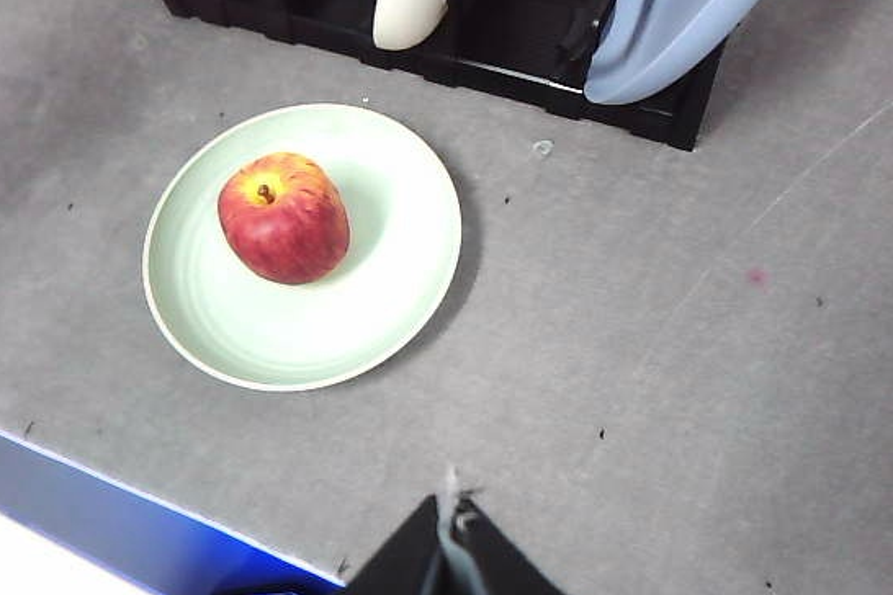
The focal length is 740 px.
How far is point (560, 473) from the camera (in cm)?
41.4
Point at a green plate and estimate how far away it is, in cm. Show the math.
Position in the image: (260, 334)
Edge pixels: (156, 321), (447, 175)
Apparent size = sqrt((447 - 156)^2 + (321 - 175)^2) = 326 px
True size ≈ 19.9 cm
Distance = focal length * true size / apparent size = 740 * 19.9 / 326 = 45.2 cm
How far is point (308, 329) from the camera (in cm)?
45.6
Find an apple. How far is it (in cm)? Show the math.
Position in the image: (282, 211)
Edge pixels: (248, 165), (322, 275)
Apparent size = sqrt((322 - 248)^2 + (275 - 165)^2) = 133 px
True size ≈ 7.4 cm
Distance = focal length * true size / apparent size = 740 * 7.4 / 133 = 41.2 cm
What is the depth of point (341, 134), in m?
0.492
